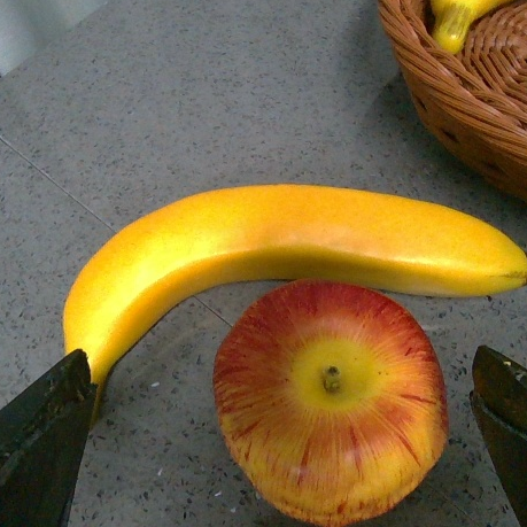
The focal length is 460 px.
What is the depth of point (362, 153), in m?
0.238
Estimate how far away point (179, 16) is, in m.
0.321
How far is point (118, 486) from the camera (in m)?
0.175
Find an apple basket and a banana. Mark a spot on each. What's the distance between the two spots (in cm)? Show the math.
Apple basket: pixel (466, 97), depth ≈ 16.2 cm
Banana: pixel (268, 231), depth ≈ 18.1 cm
Offset across the image ≈ 8.4 cm
Depth offset = 18.1 − 16.2 = 1.9 cm
Total distance = √(offset across the image² + depth offset²) = √(8.4² + 1.9²) = 8.6 cm
